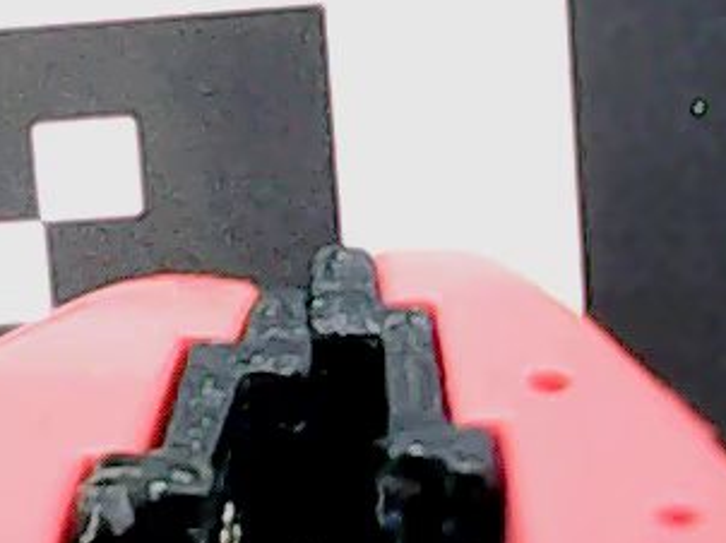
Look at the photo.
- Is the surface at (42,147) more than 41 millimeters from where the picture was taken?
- yes
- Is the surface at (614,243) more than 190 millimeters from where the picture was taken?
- no
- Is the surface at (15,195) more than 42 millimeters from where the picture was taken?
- yes
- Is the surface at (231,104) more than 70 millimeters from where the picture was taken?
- yes
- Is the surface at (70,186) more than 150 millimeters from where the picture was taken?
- no
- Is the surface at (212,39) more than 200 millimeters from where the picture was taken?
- no
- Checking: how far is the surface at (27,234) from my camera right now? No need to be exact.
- 91 millimeters
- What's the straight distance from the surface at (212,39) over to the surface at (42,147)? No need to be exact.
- 12 millimeters
